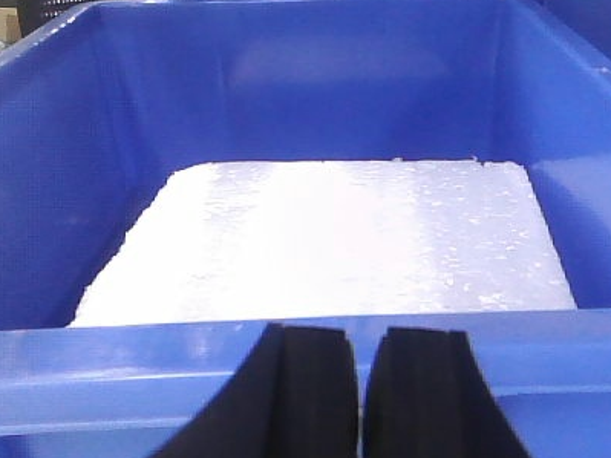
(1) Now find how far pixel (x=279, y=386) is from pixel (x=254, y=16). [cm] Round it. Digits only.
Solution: 55
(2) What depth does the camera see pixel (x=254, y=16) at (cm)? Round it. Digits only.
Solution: 61
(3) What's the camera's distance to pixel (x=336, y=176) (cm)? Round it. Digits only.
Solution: 52
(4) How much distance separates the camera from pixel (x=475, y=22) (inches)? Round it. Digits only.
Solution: 23
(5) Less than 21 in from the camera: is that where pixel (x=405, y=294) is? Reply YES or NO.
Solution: YES
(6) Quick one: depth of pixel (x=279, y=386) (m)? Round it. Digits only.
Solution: 0.10
